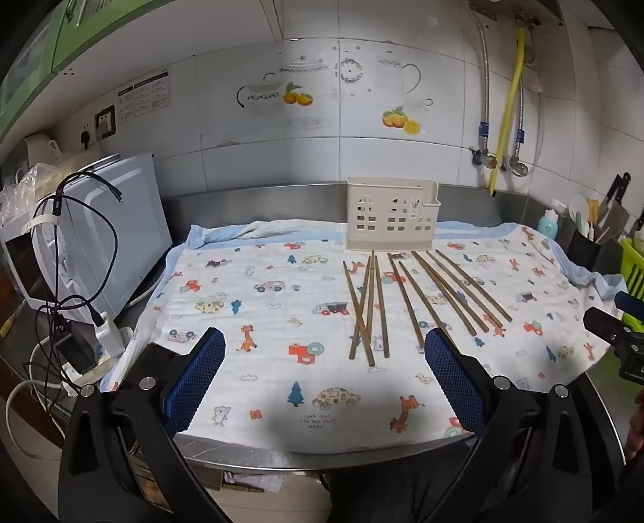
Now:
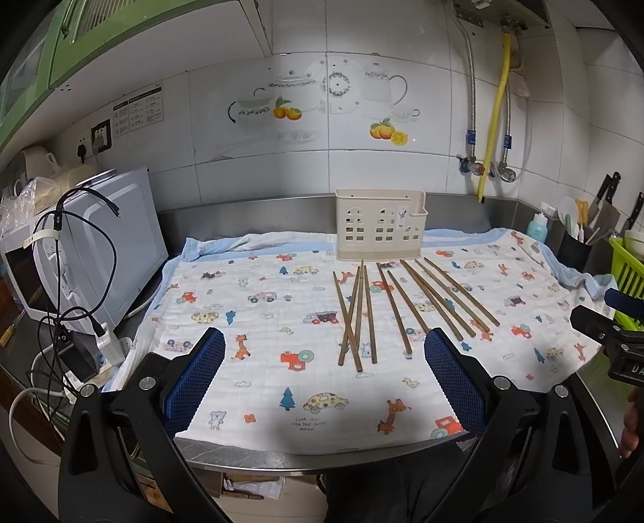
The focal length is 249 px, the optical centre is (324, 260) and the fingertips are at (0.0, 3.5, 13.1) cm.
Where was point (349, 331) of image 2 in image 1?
[361, 323]
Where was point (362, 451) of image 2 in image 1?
[373, 450]
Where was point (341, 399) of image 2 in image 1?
[352, 395]
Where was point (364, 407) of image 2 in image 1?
[376, 403]
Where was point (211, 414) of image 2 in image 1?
[214, 409]
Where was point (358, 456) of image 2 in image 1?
[367, 455]
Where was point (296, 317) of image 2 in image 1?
[305, 307]
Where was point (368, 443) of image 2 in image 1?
[379, 441]
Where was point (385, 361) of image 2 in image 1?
[397, 356]
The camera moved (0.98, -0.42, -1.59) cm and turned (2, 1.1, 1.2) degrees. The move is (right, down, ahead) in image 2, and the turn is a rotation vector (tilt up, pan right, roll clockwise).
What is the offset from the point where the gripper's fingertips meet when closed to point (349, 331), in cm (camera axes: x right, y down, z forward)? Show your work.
Match in image 1: (361, 323)
Lens distortion: small
With the camera's turn undone = (361, 323) rotated by (-2, -1.1, -1.2) degrees = (358, 331)
Parallax in x = 358 − 349 = 9 px, too small to triangulate
Estimated depth ≈ 35.5 cm
Right of the camera ≈ 3.7 cm
Down from the camera ≈ 10.5 cm
Offset = (right, down, depth) − fingertips = (3.7, 10.5, 35.5) − (0.0, 3.5, 13.1) = (3.7, 7.0, 22.4) cm
Between the fingers? no
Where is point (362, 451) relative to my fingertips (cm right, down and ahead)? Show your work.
Match in image 1: (373, 450)
Lens distortion: too large to triangulate
Estimated depth ≈ 20.1 cm
Right of the camera ≈ 4.0 cm
Down from the camera ≈ 20.1 cm
Offset = (right, down, depth) − fingertips = (4.0, 20.1, 20.1) − (0.0, 3.5, 13.1) = (4.0, 16.6, 7.0) cm
Between the fingers? no
